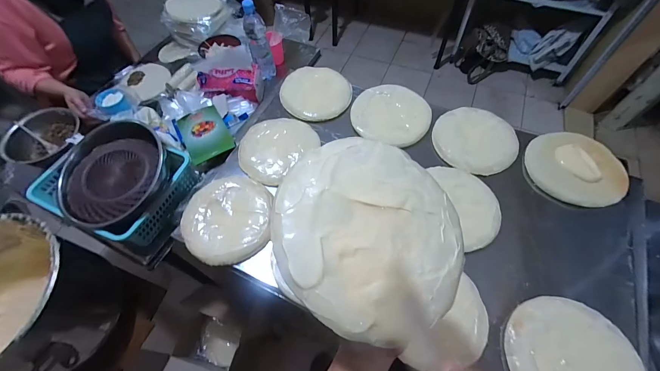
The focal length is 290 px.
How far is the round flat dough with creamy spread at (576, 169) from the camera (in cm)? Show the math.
Edges: (524, 150), (628, 189)
Real span ≈ 25.4 cm
Span in the image = √((628 − 524)² + (189 − 150)²) = 111 px
Depth = focal length × real span ÷ span in the image = 290 × 25.4 ÷ 111 = 66.4 cm
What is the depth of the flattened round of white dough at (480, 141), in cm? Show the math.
Edges: (431, 141), (519, 141)
Real span ≈ 21.7 cm
Span in the image = 519 − 431 = 88 px
Depth = focal length × real span ÷ span in the image = 290 × 21.7 ÷ 88 = 71.5 cm
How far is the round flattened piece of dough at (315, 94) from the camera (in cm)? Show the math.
Edges: (279, 94), (352, 94)
Real span ≈ 21.0 cm
Span in the image = 352 − 279 = 73 px
Depth = focal length × real span ÷ span in the image = 290 × 21.0 ÷ 73 = 83.4 cm
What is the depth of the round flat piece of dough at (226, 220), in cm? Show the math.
Edges: (180, 221), (270, 220)
Real span ≈ 19.3 cm
Span in the image = √((270 − 180)² + (221 − 220)²) = 90 px
Depth = focal length × real span ÷ span in the image = 290 × 19.3 ÷ 90 = 62.2 cm
